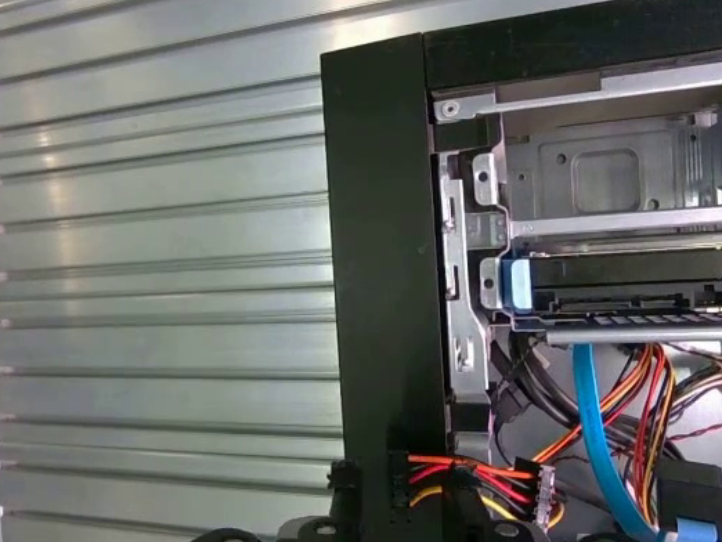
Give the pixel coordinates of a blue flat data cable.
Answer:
(594, 438)

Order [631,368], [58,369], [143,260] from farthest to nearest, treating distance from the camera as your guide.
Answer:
[58,369] > [143,260] > [631,368]

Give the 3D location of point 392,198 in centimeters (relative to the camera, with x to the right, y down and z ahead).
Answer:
(1.0, -2.4, 17.9)

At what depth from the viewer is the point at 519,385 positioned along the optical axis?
271 mm

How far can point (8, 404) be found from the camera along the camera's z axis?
0.452 meters

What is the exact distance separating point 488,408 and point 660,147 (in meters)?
0.214

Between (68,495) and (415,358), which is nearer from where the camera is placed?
(415,358)

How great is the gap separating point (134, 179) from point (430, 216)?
0.305 m

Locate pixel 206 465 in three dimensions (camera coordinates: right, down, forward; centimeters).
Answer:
(-11.3, 14.3, 40.1)

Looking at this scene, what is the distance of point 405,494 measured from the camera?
6.67 inches

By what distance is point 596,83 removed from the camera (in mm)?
165

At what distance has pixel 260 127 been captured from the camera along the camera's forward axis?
377 millimetres

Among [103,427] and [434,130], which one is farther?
[103,427]

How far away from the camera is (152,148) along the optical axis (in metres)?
0.402

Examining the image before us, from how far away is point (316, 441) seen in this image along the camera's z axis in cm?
37.6

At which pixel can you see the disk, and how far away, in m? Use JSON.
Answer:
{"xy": [634, 284], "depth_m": 0.179}

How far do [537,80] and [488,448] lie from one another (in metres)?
0.118

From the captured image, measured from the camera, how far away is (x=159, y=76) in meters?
0.397

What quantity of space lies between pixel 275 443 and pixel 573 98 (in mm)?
305
